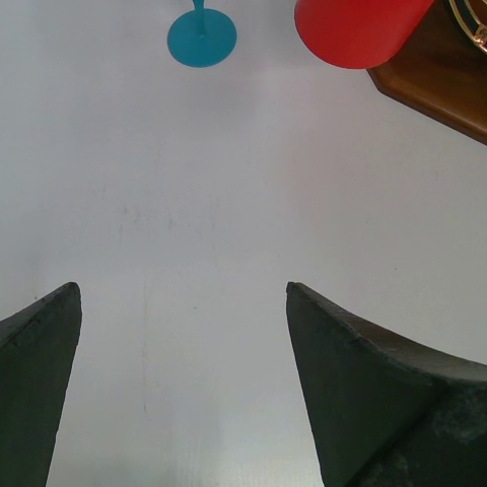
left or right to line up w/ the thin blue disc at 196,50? Right
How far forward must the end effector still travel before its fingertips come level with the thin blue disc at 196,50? About 34.5 centimeters
